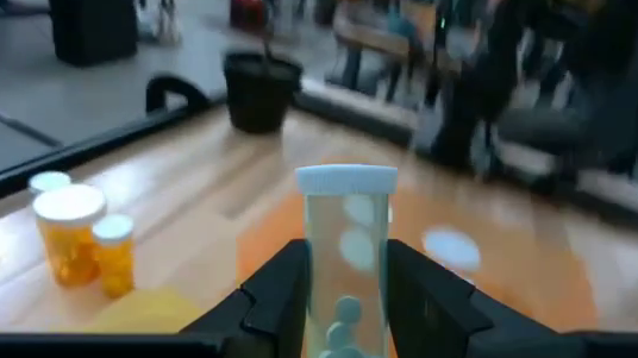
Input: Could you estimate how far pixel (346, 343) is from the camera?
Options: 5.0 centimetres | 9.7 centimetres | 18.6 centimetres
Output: 9.7 centimetres
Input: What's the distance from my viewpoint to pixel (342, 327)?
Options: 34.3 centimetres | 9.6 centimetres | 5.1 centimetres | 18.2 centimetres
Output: 9.6 centimetres
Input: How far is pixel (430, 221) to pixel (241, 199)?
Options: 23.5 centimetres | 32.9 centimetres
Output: 23.5 centimetres
